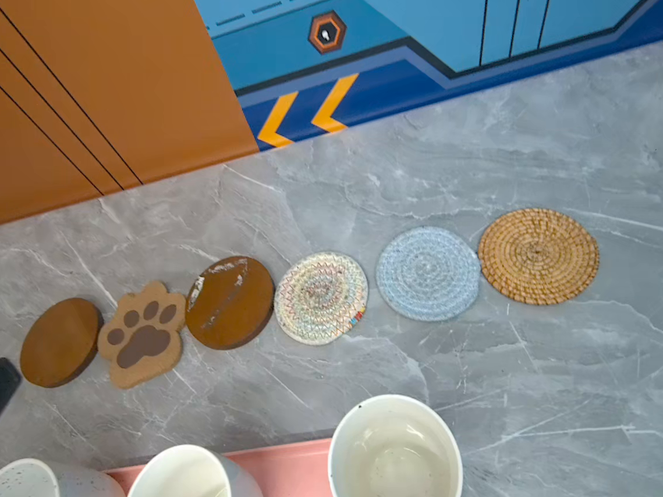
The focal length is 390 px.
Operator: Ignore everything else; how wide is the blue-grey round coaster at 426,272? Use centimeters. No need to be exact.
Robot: 10cm
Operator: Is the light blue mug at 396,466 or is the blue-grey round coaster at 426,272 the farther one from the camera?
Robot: the blue-grey round coaster
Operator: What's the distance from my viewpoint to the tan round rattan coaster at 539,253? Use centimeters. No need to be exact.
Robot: 39cm
